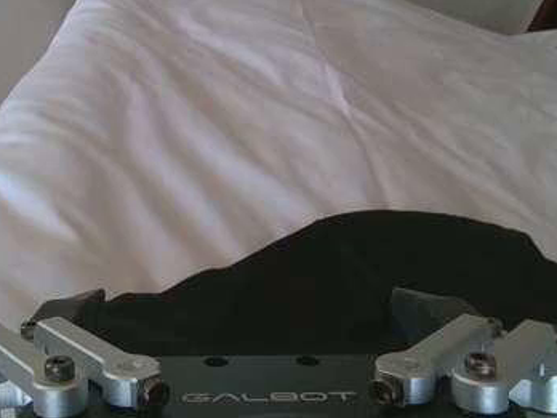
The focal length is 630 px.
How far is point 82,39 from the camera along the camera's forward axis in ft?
1.970

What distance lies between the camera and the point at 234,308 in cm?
32.3

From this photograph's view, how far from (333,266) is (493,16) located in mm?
3619

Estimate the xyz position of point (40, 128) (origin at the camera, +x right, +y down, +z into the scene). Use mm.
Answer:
(-165, -55, 423)

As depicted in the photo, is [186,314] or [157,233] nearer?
[186,314]

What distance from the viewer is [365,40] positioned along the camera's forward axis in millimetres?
920

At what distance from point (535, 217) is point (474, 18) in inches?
131.23

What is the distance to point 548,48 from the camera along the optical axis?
5.215ft

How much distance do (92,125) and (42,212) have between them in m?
0.121

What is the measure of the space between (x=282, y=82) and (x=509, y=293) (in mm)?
336

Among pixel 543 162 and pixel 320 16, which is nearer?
pixel 543 162

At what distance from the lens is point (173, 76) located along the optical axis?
0.582m

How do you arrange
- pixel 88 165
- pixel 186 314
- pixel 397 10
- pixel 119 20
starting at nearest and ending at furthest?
pixel 186 314 < pixel 88 165 < pixel 119 20 < pixel 397 10

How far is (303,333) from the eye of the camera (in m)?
0.329

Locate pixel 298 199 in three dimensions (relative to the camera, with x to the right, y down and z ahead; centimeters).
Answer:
(1.3, -0.7, 45.5)

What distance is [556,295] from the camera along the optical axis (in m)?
0.469

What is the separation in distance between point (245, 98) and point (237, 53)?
0.138m

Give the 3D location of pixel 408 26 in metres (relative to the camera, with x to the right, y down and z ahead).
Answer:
(0.224, -0.316, 1.096)

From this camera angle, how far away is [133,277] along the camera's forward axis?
0.327 meters

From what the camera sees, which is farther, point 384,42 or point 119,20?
point 384,42

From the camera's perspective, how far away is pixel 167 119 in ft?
1.639

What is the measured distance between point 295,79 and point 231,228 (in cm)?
32.4

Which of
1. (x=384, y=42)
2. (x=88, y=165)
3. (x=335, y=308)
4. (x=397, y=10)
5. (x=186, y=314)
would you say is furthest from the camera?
(x=397, y=10)
